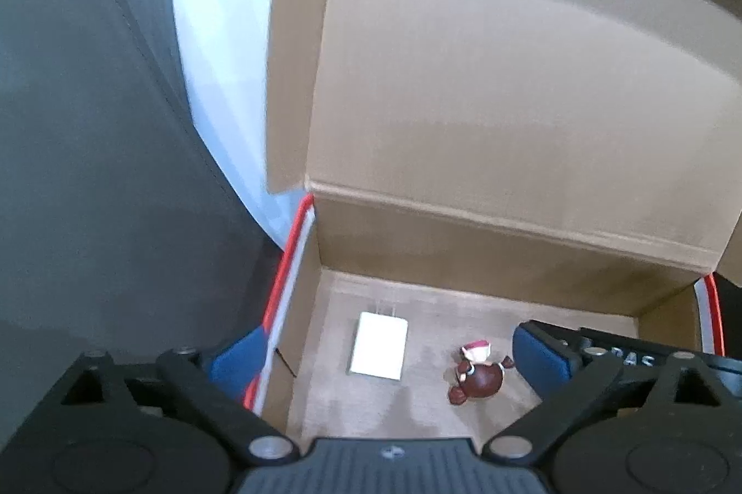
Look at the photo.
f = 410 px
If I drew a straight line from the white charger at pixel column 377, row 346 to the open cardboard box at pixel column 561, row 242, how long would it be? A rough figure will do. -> Somewhere around 150mm.
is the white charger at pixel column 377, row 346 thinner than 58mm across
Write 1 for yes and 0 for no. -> 1
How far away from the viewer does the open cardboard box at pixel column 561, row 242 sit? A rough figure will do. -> I'd estimate 255mm.
